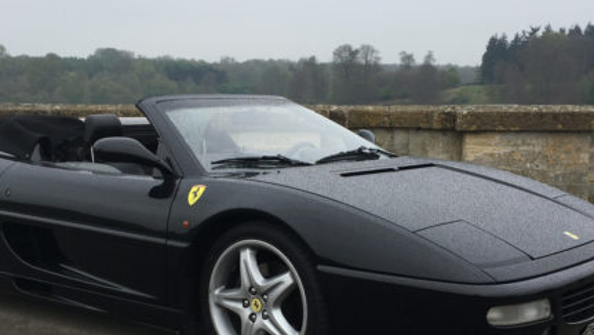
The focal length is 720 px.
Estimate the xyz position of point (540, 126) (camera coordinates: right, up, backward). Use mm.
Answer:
(2449, 415, -7222)

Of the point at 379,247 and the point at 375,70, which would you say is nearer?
the point at 379,247

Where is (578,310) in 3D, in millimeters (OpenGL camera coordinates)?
(1014, -517, -2587)

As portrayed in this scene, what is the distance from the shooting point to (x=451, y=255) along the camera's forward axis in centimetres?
245

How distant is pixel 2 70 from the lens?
13.3 meters

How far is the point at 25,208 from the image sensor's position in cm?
358

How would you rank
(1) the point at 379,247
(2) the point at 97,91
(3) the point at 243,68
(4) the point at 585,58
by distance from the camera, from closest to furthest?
(1) the point at 379,247 → (2) the point at 97,91 → (3) the point at 243,68 → (4) the point at 585,58

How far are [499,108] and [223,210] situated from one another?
5.14 m

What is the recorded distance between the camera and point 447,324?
2.40 m

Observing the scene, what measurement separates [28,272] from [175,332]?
37.8 inches

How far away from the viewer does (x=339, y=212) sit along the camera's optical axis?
2.66 meters

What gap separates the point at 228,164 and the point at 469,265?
4.16ft

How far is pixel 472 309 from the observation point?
235cm

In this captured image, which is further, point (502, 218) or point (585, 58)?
point (585, 58)

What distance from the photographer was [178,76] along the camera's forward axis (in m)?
10.2

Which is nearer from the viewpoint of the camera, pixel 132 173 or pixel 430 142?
pixel 132 173

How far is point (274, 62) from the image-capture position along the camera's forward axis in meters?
10.6

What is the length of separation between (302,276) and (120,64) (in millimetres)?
10152

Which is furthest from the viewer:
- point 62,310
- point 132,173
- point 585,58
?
point 585,58

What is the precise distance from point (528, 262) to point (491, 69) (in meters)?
14.4

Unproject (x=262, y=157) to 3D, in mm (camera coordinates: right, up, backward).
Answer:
(-162, 45, -3357)

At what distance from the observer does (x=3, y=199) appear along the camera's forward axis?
3.70 metres

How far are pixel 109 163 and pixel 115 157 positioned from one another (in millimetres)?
372
